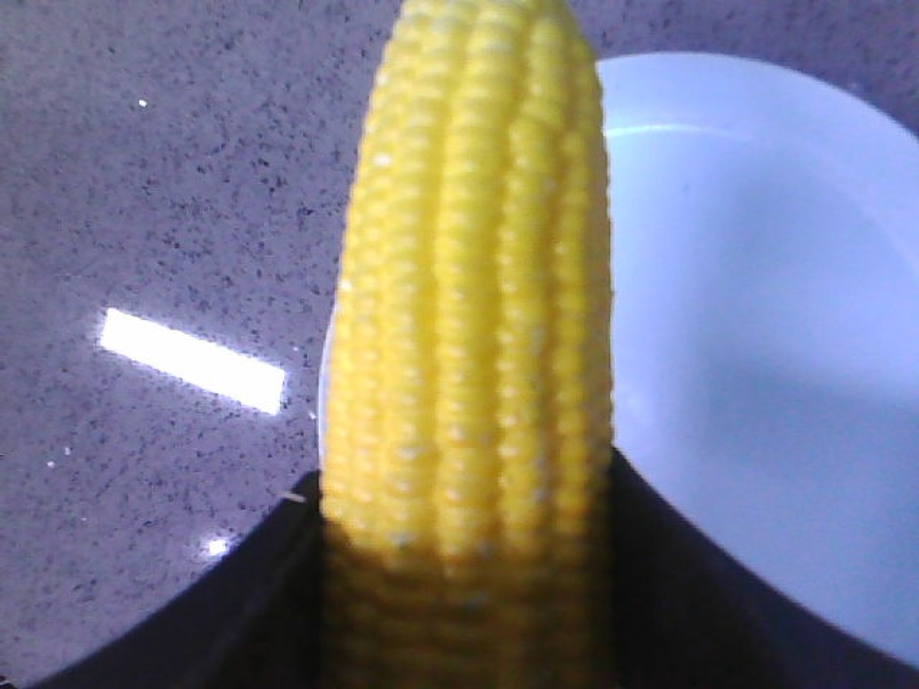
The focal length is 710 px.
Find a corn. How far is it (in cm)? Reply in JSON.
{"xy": [464, 474], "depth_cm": 8.4}
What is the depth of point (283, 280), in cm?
26.6
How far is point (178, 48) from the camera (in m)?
0.315
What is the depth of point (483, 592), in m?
0.083
